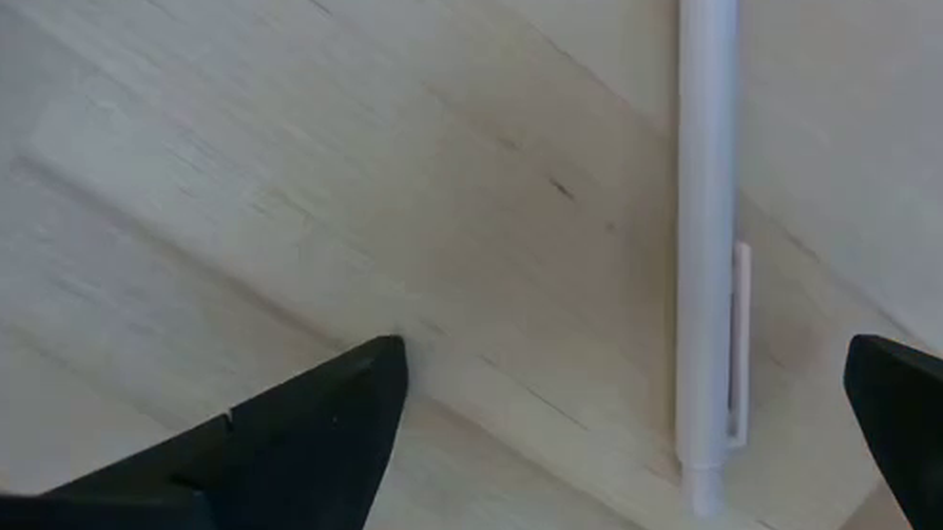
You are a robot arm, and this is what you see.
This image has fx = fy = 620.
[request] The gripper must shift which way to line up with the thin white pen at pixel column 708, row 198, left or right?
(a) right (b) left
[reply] a
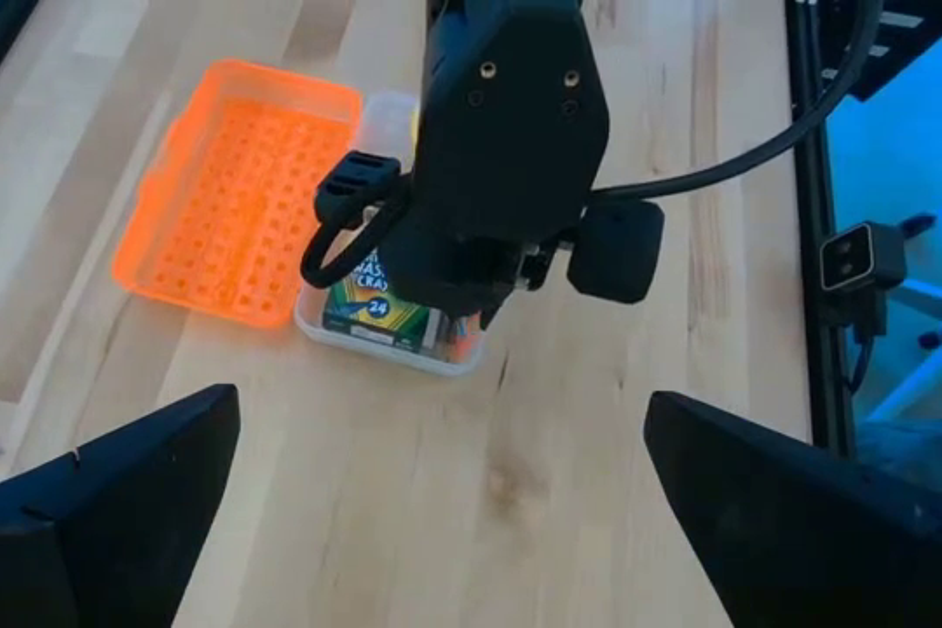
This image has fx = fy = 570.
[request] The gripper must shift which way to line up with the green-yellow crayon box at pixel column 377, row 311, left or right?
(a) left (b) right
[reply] a
